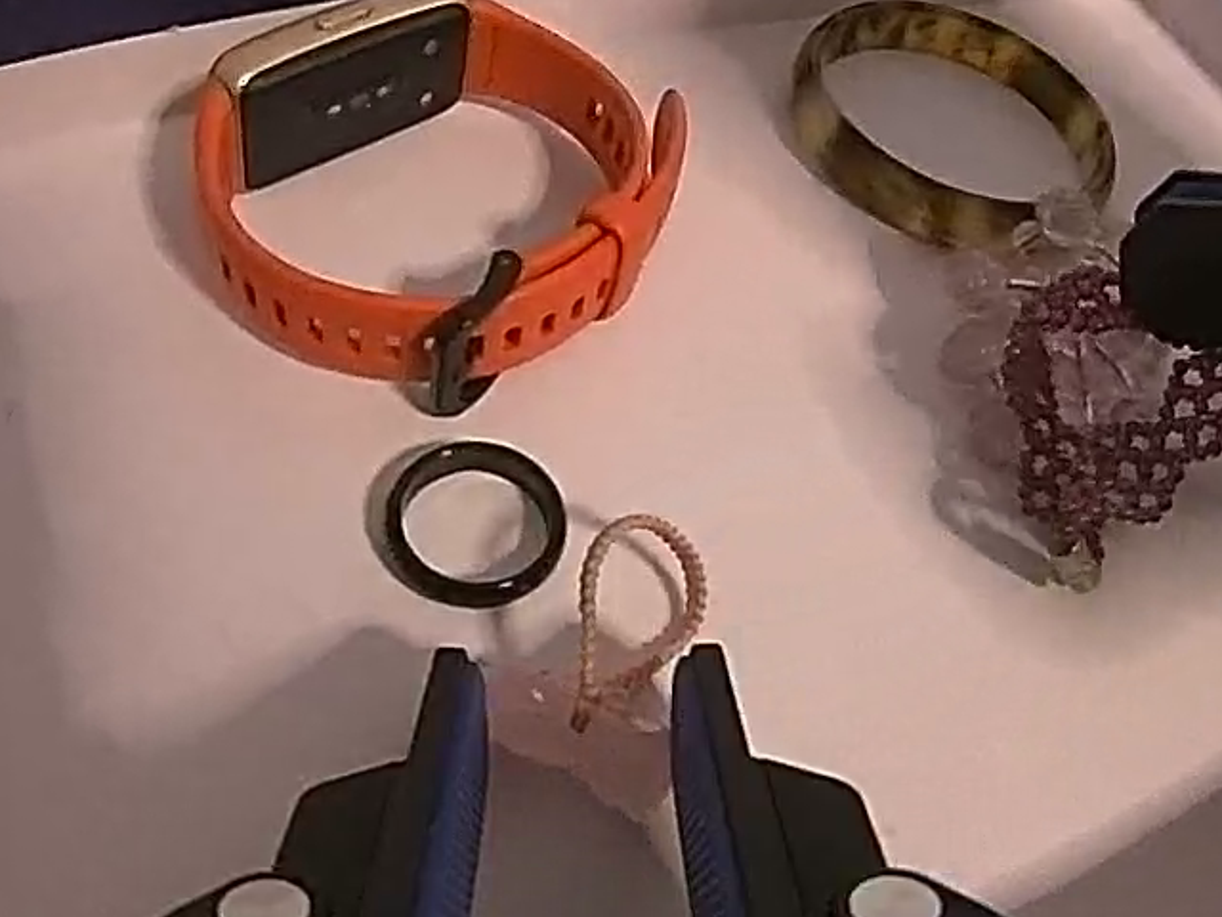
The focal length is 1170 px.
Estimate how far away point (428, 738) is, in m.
0.103
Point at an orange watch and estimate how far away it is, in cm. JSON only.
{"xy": [354, 73], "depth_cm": 16.9}
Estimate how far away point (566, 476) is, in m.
0.151
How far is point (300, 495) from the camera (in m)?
0.145
